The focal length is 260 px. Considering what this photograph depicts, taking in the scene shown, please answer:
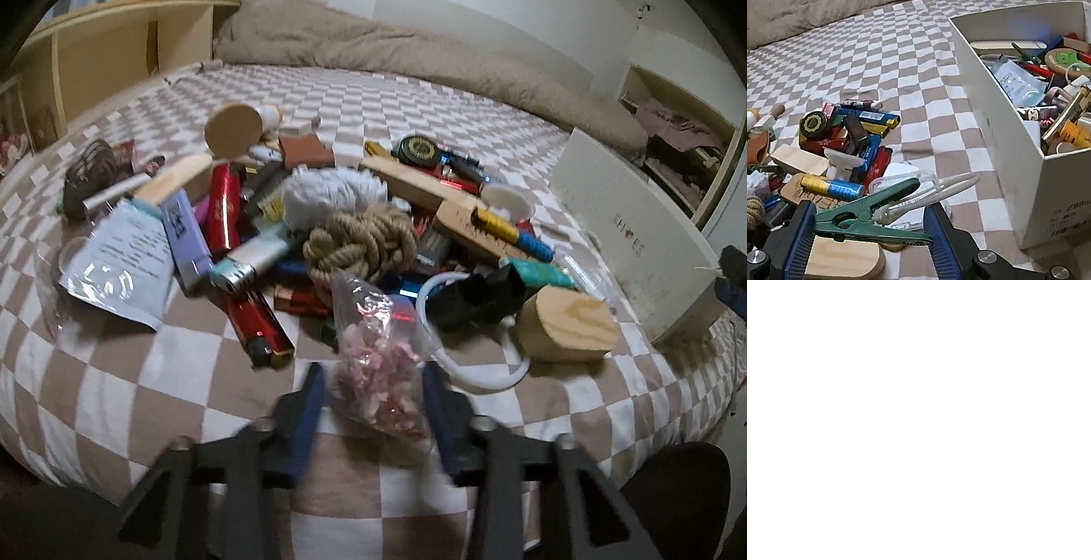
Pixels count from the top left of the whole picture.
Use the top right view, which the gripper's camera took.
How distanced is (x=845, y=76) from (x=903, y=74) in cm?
14.7

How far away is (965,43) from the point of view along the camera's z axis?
0.947ft

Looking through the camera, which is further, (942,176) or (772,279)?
(942,176)

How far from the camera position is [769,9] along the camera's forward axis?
0.92 m

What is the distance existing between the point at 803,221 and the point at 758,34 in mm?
1192

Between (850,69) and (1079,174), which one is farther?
(850,69)

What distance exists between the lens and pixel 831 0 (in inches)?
37.58

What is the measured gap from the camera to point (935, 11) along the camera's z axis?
30.60 inches

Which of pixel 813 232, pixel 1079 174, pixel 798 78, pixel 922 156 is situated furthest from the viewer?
pixel 798 78

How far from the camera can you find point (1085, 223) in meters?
0.19

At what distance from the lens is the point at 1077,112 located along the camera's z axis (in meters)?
0.23

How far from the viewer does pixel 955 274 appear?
7.6 centimetres

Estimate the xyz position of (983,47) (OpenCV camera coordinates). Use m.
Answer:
(0.101, -0.137, 0.369)

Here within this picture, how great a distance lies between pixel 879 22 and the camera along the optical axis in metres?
0.81

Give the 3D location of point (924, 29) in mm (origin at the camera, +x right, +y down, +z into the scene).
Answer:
(22, -294, 659)

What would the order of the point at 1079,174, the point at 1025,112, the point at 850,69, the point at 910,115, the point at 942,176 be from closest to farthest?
the point at 1079,174 → the point at 1025,112 → the point at 942,176 → the point at 910,115 → the point at 850,69

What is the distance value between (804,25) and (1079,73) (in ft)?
3.45

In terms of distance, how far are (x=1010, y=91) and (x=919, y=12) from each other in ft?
2.04

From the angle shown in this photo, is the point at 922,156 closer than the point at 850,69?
Yes

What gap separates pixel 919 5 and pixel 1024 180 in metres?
0.85

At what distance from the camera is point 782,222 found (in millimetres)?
269

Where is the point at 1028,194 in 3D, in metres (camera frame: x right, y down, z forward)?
(0.078, 0.037, 0.170)

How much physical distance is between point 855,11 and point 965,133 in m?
0.88
